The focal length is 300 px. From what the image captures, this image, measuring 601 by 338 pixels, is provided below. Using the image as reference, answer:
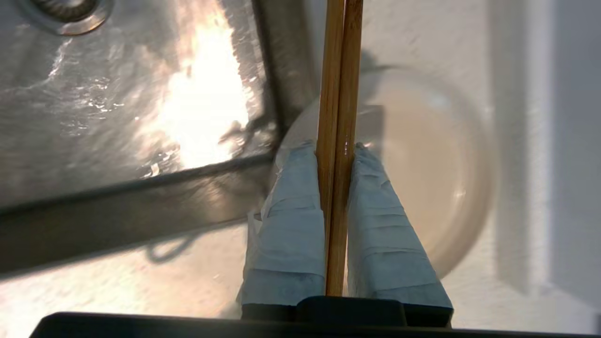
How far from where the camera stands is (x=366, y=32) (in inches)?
10.01

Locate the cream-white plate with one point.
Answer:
[437,165]

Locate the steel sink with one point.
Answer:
(117, 93)

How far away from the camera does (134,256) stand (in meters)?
0.255
